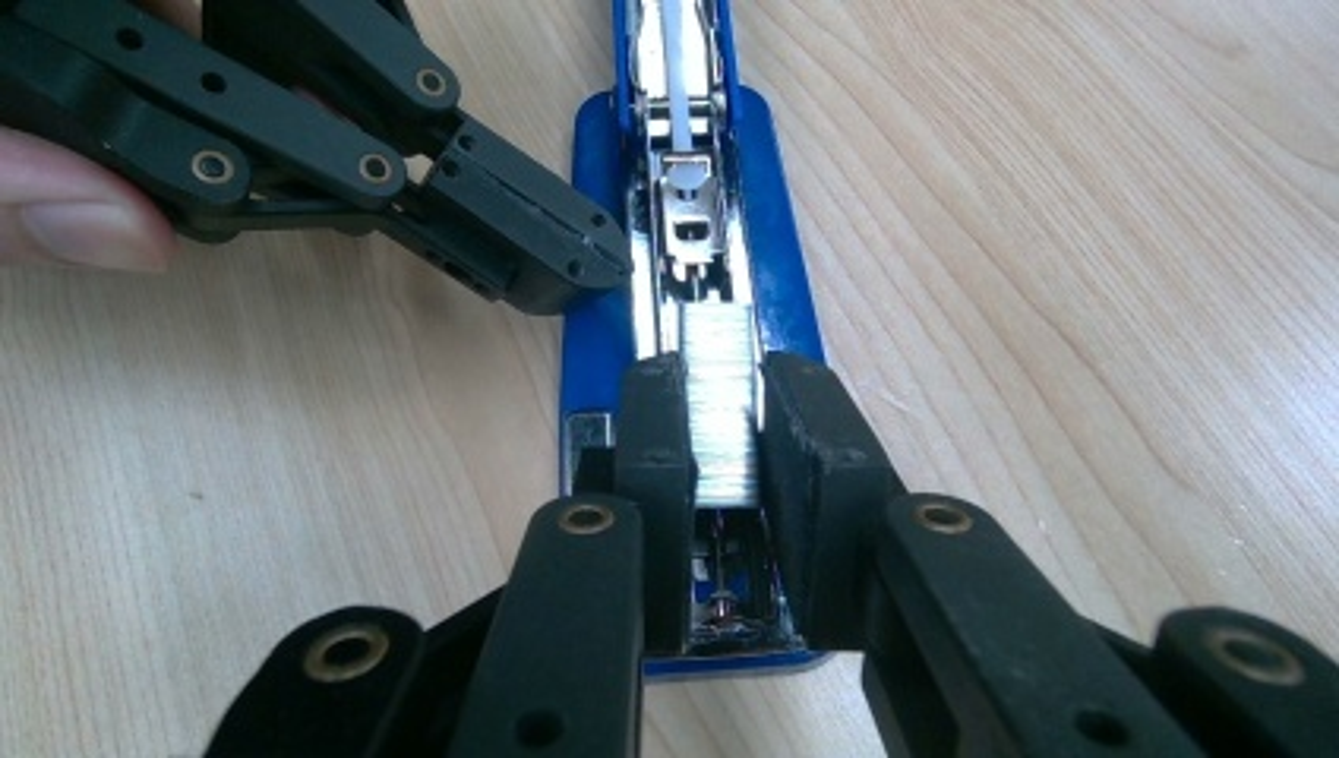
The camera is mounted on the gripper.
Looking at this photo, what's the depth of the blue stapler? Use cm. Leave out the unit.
13.7
